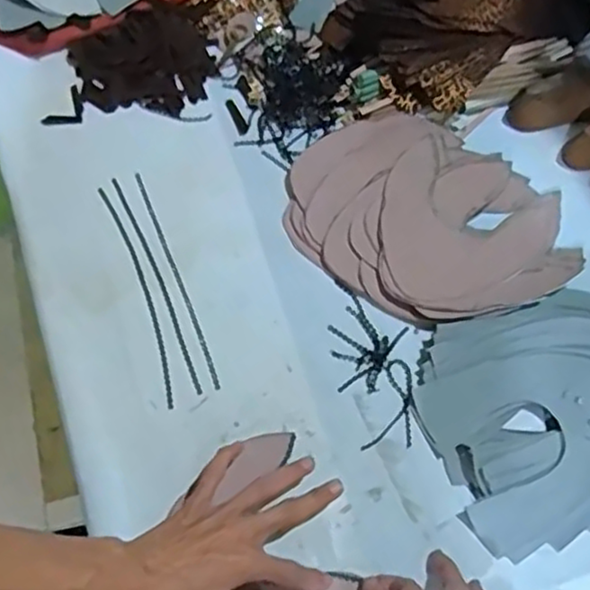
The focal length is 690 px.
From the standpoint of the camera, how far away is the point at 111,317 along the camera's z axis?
648 mm

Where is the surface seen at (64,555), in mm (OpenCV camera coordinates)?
(-144, 162, 433)

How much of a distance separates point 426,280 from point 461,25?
0.882ft

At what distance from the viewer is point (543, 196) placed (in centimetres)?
70.1

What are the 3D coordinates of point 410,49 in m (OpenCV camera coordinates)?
(0.117, -0.248, 0.691)

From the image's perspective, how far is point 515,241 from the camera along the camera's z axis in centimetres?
67.3

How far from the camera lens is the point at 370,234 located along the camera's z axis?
0.676 m

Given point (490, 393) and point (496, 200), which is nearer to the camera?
point (490, 393)

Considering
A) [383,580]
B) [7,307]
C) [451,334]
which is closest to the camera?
[383,580]

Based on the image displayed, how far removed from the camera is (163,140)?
727 mm

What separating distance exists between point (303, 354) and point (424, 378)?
113 mm

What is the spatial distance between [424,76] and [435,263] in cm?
19.2

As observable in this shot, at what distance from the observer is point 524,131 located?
73.5 cm

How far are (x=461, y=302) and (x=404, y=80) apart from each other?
235 mm

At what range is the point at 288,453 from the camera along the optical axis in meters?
0.607

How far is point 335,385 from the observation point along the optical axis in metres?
0.635

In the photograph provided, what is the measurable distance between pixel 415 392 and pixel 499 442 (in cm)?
8.4

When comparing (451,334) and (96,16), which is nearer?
(451,334)

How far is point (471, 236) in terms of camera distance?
67.5 centimetres

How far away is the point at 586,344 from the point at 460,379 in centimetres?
11.1

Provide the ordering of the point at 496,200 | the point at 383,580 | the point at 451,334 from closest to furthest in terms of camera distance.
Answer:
the point at 383,580
the point at 451,334
the point at 496,200

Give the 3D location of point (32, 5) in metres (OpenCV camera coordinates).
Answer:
(-0.285, -0.314, 0.754)
